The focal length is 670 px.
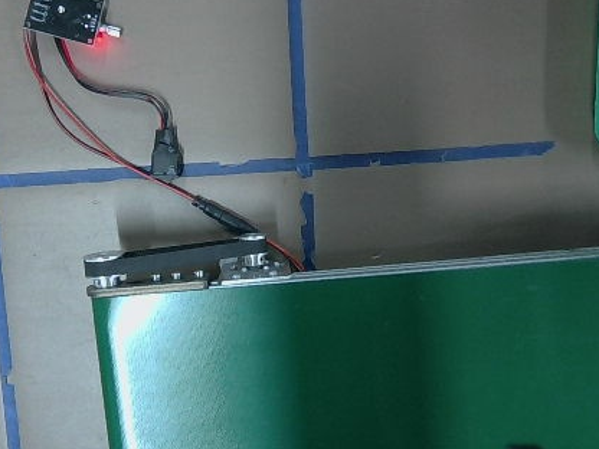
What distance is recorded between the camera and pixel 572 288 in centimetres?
44.9

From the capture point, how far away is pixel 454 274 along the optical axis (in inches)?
17.39

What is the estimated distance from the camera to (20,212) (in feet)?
1.61

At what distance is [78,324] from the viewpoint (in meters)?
0.51

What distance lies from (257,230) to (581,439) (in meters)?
0.26

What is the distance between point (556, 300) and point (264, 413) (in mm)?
205

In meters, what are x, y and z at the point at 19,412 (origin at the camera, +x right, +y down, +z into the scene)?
(-0.222, 0.149, 0.513)

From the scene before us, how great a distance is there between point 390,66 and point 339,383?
0.756ft

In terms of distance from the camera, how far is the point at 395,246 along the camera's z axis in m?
0.52

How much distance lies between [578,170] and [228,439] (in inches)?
12.71

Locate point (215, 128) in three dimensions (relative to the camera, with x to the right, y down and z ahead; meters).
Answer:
(-0.063, -0.071, 0.494)

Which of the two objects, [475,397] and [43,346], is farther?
[43,346]

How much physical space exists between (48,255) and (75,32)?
0.550 feet

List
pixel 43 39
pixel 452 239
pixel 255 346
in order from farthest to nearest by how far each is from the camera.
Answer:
pixel 452 239
pixel 43 39
pixel 255 346

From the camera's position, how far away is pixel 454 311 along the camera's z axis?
17.55 inches

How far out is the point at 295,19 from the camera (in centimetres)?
48.7

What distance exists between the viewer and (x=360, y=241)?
513 mm

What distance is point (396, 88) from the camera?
50.0 cm

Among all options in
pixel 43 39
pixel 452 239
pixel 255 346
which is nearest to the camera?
pixel 255 346

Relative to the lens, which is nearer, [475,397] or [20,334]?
[475,397]

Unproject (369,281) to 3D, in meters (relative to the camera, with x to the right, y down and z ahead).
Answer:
(0.045, 0.037, 0.438)

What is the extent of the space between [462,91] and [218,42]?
0.18 metres
